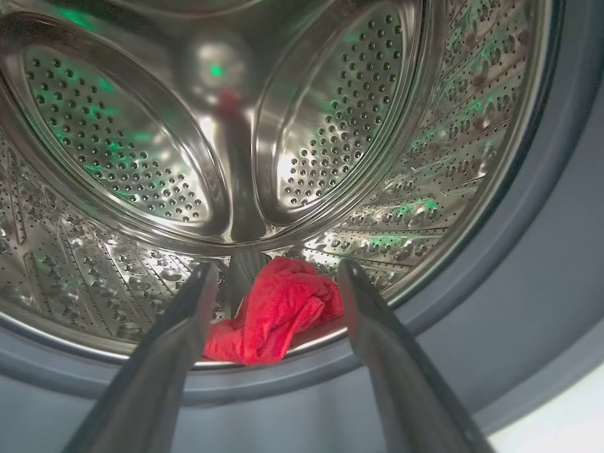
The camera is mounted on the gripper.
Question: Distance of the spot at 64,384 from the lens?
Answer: 0.172 meters.

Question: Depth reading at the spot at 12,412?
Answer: 0.146 meters.

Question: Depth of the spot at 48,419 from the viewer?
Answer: 0.156 meters.

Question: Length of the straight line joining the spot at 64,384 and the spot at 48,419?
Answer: 0.020 meters.

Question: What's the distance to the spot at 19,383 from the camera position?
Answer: 0.159 meters.

